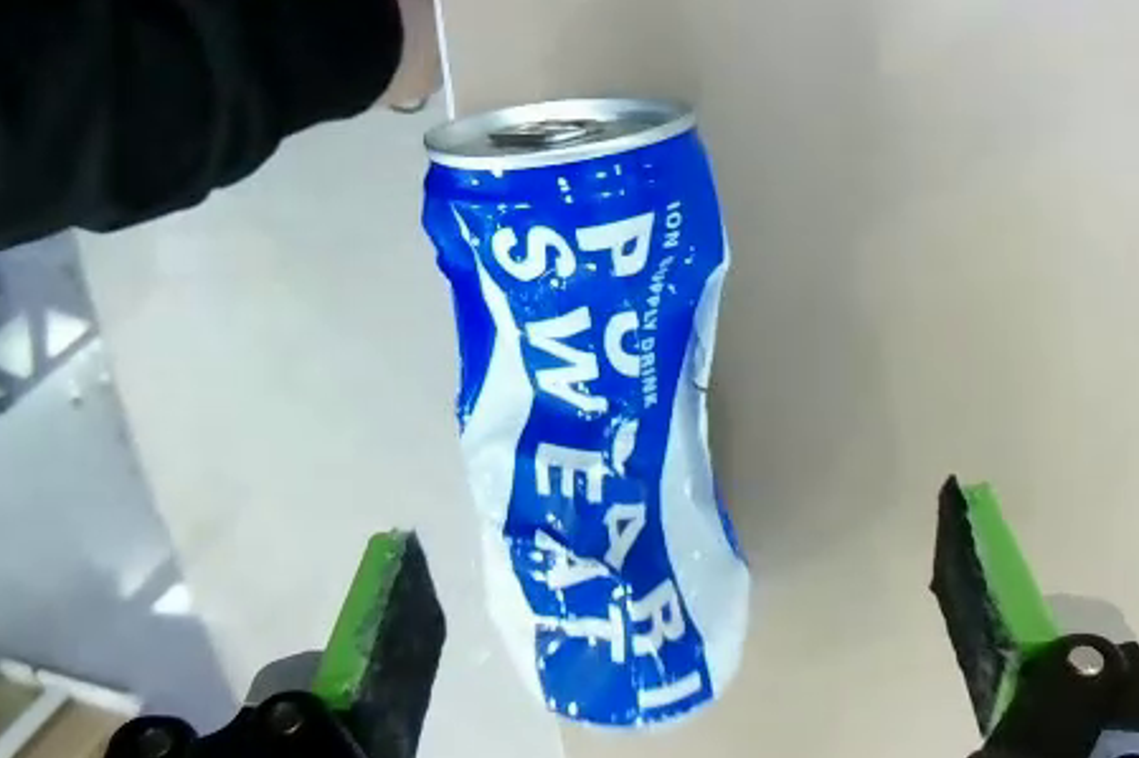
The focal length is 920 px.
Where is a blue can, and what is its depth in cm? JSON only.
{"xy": [589, 404], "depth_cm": 16.6}
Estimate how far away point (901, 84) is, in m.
0.18
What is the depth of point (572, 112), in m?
0.19
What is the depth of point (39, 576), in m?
1.61
